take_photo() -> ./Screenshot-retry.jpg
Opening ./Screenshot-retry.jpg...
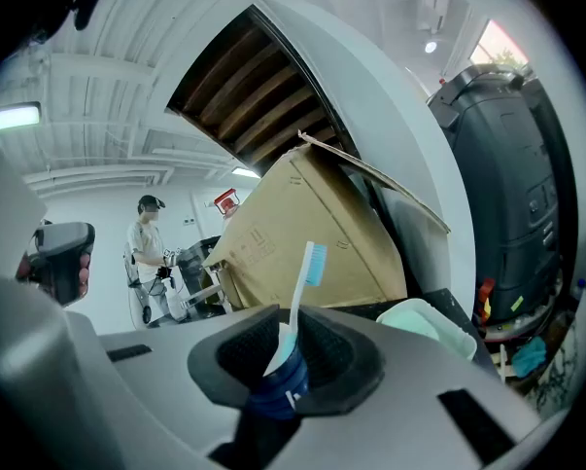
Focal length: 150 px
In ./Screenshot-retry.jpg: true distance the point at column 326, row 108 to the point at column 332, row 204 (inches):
68.6
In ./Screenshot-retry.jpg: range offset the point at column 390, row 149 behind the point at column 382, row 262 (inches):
12.3
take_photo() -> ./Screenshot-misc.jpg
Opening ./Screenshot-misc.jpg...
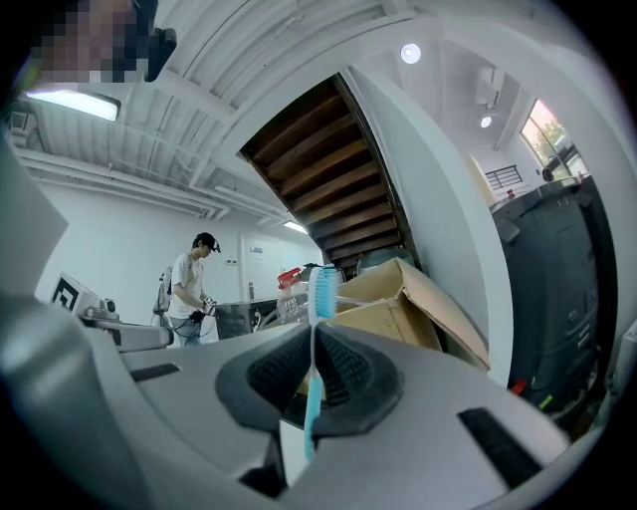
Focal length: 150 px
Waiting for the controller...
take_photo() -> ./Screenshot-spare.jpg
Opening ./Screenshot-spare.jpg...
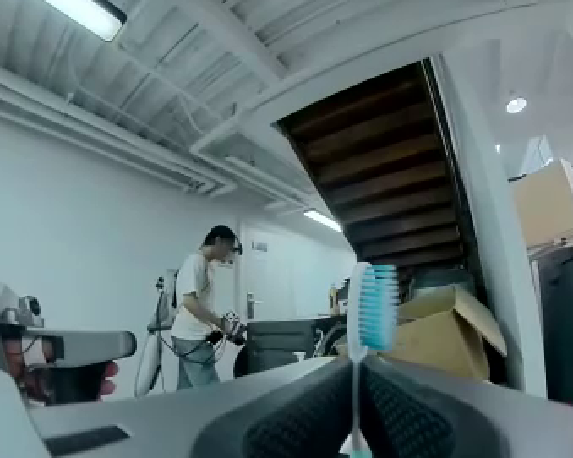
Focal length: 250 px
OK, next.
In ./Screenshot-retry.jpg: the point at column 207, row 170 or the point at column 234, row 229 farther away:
point at column 207, row 170
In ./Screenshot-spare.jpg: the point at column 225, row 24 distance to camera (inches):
53.5
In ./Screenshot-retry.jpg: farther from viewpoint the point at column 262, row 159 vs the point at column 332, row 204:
point at column 262, row 159
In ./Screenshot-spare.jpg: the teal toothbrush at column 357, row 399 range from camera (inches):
3.6
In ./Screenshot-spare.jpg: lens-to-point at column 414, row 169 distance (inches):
82.4
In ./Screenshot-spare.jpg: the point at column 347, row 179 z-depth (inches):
95.5
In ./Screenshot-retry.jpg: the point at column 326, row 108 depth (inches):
51.0
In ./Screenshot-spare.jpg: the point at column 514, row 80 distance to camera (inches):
118.6
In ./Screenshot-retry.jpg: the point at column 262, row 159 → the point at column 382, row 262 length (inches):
81.1
